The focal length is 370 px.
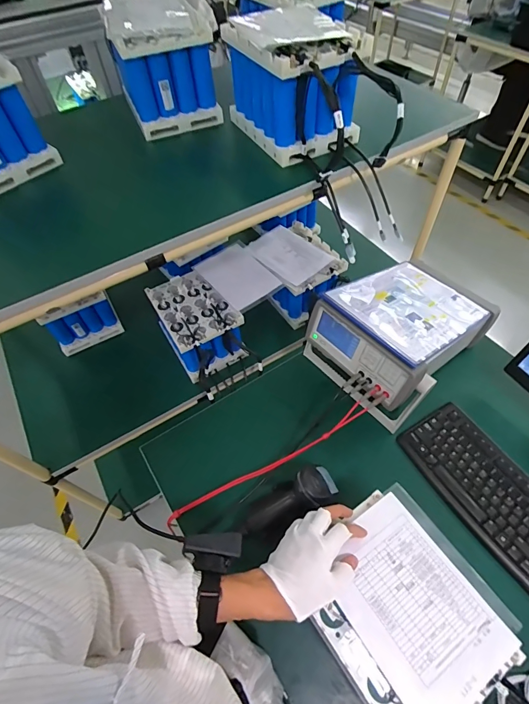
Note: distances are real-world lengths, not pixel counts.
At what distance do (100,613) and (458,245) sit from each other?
243.4 centimetres

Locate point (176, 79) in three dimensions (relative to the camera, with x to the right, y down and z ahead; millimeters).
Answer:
(-172, -533, 738)

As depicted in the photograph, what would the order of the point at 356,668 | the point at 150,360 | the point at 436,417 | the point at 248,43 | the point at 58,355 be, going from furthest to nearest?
the point at 150,360 → the point at 58,355 → the point at 436,417 → the point at 248,43 → the point at 356,668

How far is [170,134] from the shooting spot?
2.605 ft

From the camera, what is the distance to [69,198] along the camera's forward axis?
83.3 centimetres

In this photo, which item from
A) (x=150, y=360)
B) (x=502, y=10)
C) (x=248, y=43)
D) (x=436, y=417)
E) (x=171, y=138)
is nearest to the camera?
(x=248, y=43)

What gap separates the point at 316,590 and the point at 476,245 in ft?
7.413

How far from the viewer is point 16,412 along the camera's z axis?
97.0 cm

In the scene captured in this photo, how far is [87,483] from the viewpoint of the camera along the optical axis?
1.334m

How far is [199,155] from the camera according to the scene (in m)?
0.886

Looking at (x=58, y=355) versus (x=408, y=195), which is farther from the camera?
(x=408, y=195)

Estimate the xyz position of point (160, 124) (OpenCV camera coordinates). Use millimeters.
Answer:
(-214, -466, 773)

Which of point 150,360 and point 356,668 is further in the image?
point 150,360

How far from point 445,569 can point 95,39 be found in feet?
4.914

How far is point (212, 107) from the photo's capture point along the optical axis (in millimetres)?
794

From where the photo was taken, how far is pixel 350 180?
715 millimetres

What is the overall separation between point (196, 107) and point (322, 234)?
2.063 feet

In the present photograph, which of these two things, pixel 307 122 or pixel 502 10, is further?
pixel 502 10

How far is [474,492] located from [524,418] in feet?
0.721

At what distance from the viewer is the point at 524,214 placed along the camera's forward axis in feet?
7.223

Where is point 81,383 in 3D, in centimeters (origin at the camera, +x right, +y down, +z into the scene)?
(-56.7, 9.9, 114.5)

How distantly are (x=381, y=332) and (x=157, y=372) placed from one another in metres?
0.896

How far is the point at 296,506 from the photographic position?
584mm
